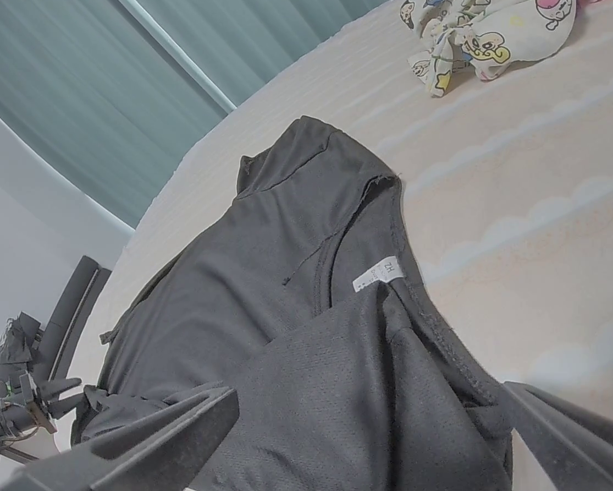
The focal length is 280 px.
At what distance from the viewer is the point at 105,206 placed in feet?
7.601

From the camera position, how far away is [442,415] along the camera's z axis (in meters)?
0.100

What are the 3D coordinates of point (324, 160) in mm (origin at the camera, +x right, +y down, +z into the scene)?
(18, -93, 306)

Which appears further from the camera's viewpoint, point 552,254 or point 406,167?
point 406,167

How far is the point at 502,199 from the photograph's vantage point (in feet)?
0.467

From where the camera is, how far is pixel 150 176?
2.081m

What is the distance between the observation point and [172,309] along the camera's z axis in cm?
36.4

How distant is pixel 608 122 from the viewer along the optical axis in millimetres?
110

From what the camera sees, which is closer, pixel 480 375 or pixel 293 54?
pixel 480 375

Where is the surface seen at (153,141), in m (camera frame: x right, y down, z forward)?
(-1.082, -0.709, 1.845)

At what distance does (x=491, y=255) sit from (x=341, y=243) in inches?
4.41

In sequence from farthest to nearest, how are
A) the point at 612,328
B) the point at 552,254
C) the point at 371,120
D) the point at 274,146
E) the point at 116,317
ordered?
1. the point at 116,317
2. the point at 274,146
3. the point at 371,120
4. the point at 552,254
5. the point at 612,328

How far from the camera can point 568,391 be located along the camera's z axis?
74 millimetres

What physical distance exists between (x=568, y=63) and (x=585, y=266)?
0.676 ft

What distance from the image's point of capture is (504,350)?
0.330ft

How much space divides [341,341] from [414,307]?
0.044 metres

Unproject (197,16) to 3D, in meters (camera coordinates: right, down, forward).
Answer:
(-0.633, -1.199, 1.261)

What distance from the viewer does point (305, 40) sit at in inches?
52.56

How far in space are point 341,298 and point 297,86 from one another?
2.326ft

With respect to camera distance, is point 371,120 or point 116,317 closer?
point 371,120

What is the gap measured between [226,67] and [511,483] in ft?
6.108

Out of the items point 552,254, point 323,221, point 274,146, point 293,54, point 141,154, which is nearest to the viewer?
point 552,254

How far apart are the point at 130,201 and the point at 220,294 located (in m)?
2.474
